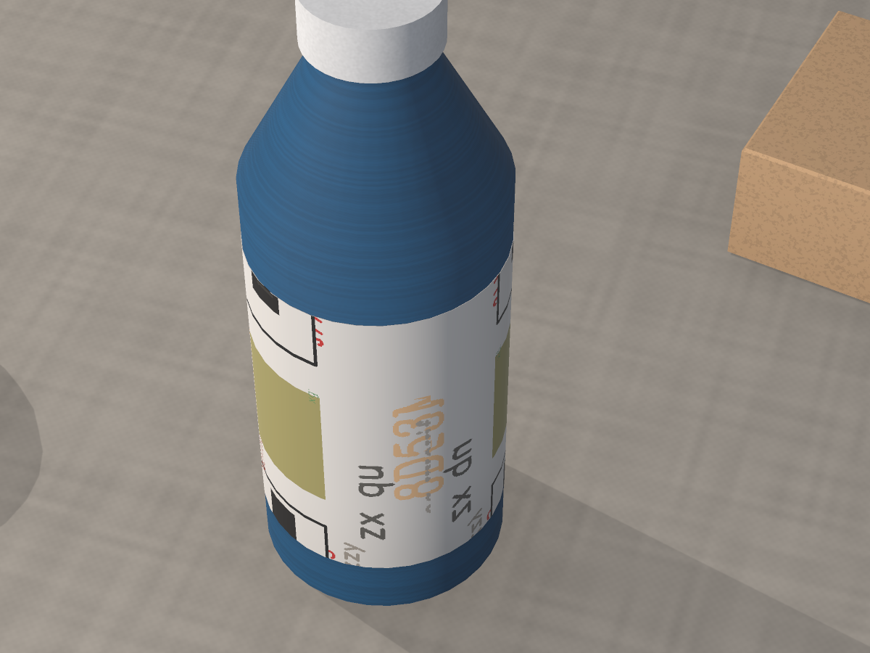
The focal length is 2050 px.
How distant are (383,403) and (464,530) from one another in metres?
0.056

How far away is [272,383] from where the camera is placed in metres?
0.456

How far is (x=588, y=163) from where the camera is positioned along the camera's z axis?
608 mm

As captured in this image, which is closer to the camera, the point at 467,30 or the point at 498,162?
the point at 498,162

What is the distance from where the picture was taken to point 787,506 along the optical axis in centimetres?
51.7

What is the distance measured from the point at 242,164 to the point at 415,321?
50 mm

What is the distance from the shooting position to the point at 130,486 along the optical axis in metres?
0.521

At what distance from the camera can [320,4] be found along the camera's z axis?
39.5 cm

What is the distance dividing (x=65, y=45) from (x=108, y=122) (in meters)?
0.042

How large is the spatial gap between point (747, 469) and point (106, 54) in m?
0.251

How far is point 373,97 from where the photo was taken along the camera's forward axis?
1.323 ft

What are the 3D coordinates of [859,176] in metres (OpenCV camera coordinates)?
(0.113, -0.040, 0.545)

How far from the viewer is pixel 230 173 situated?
1.986ft

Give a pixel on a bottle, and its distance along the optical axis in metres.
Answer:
[379, 305], 0.422 metres

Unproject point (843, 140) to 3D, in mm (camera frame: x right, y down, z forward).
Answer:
(111, -50, 556)

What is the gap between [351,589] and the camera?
0.492 meters

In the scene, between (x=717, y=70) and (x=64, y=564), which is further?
(x=717, y=70)

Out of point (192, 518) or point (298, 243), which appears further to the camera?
point (192, 518)
